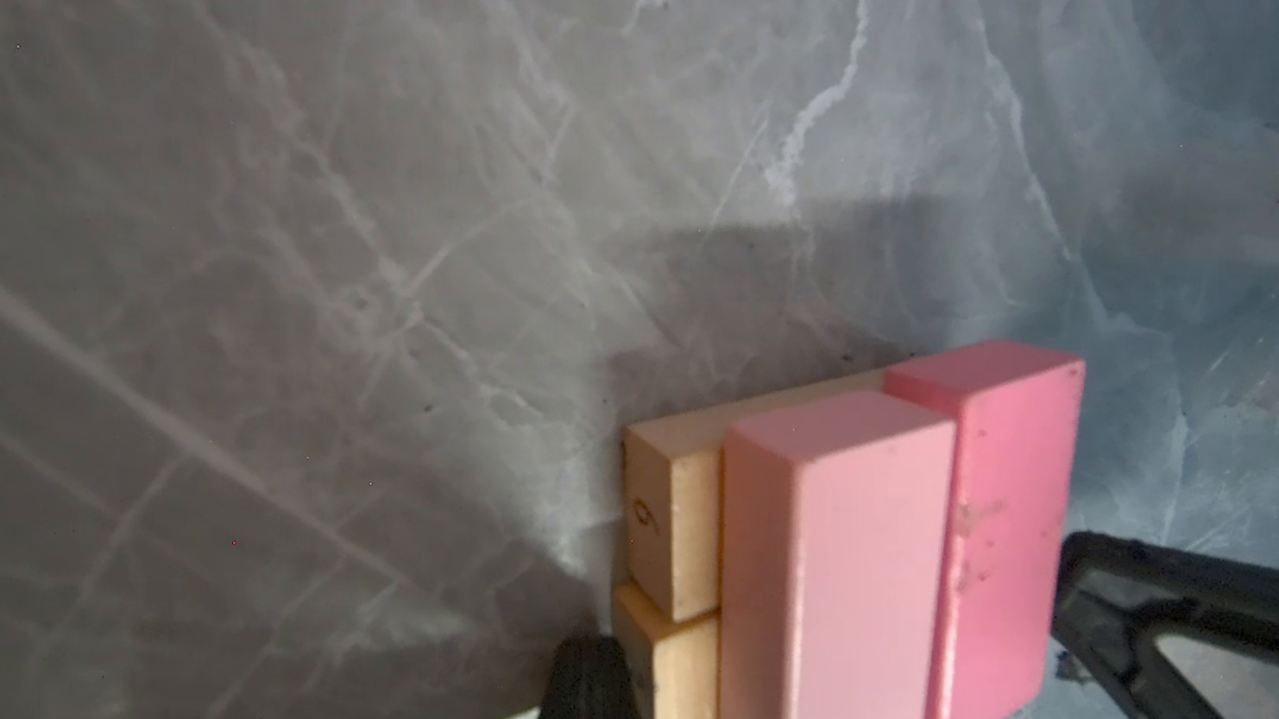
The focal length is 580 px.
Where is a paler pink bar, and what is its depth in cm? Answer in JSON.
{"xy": [838, 467], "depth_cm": 7.4}
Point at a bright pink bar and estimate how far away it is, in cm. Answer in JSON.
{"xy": [1011, 387], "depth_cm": 8.5}
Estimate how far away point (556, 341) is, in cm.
8.6
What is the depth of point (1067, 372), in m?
0.091
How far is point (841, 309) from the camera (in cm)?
10.9
